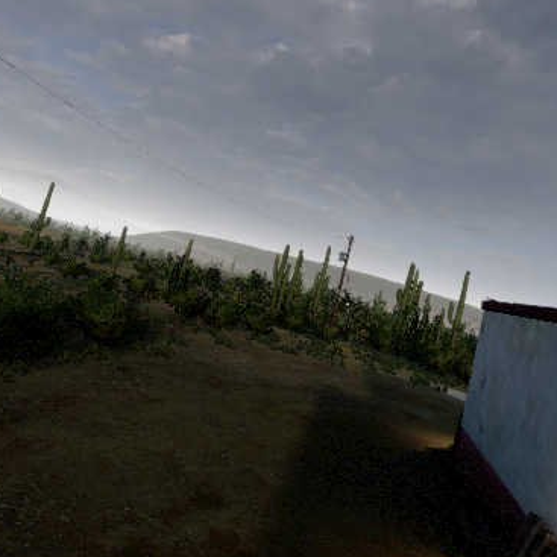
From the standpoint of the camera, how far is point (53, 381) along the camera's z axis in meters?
12.4

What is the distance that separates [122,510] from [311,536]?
2.79 meters

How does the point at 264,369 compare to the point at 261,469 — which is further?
the point at 264,369

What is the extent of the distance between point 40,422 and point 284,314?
2698 cm

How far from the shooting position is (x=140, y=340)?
65.6 feet

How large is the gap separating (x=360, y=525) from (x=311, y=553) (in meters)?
1.45

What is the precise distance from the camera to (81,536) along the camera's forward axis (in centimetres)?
655

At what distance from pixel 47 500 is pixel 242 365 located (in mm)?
13108

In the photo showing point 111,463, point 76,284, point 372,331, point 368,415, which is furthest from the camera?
point 372,331

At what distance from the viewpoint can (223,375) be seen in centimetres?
1726

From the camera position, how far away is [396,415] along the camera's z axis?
17.6 m

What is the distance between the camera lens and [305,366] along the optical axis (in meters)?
24.2

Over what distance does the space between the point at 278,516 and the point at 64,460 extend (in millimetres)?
3504

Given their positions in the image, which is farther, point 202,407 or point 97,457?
point 202,407

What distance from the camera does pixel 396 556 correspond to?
7.99 metres

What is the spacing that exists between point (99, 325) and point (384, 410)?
10.3 meters

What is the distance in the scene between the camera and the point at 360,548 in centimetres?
791

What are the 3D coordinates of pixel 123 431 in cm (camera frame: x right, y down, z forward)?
(-295, 285, 999)

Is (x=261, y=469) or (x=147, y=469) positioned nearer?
(x=147, y=469)

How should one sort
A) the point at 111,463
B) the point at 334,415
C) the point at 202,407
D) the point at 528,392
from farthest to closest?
the point at 334,415
the point at 202,407
the point at 528,392
the point at 111,463

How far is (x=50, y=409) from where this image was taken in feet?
34.5

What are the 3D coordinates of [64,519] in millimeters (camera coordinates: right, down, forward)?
(-2703, 2993, 6811)

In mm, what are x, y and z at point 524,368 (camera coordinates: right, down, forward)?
(4870, 1705, 9800)
